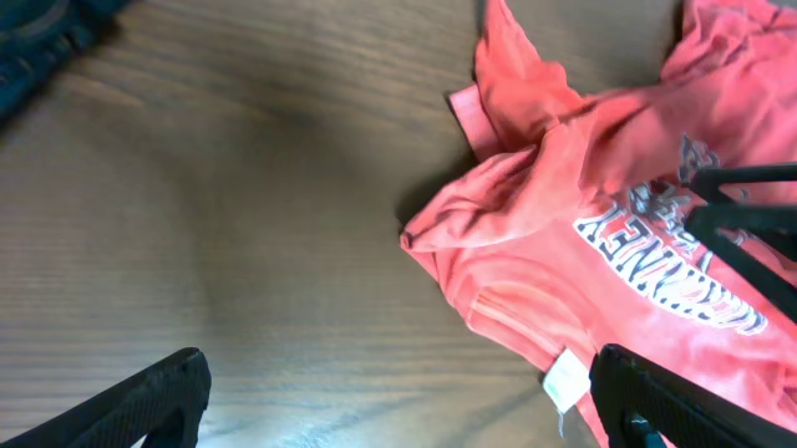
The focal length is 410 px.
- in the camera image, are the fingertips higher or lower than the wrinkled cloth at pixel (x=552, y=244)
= lower
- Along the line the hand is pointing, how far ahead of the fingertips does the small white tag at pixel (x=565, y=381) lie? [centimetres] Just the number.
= 14.9
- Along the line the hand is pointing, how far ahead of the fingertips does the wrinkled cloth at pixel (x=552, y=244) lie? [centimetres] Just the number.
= 21.0
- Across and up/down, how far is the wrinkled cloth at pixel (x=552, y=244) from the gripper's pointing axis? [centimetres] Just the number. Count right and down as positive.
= (11.9, 8.2)
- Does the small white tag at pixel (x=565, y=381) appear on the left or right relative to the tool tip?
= right
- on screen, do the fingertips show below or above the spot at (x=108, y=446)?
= above
